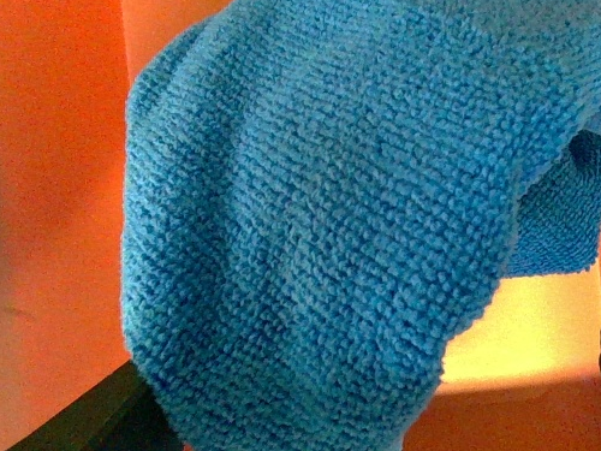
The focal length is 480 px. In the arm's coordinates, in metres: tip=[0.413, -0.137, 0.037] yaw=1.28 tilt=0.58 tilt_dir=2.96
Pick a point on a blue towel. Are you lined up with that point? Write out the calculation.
Blue towel: at (353, 207)
Spot straight below the gripper: (390, 332)
Gap right in the image ≈ -0.006 m
Gap up in the image ≈ 0.023 m
Image right, in the arm's axes = (cos(yaw), sin(yaw)) = (cos(1.28), sin(1.28)) = (0.287, 0.958)
Image up, in the arm's axes = (-sin(yaw), cos(yaw)) = (-0.958, 0.287)
Move = gap right * image right + gap up * image up = -0.006 * (0.287, 0.958) + 0.023 * (-0.958, 0.287) = (-0.024, 0.001) m
Target = tip + move = (0.413, -0.137) + (-0.024, 0.001) = (0.389, -0.136) m
Distance to move = sqrt((-0.024)^2 + 0.001^2) = 0.024 m
Lined up (within 0.02 m)? 0.024 >= 0.02, so no
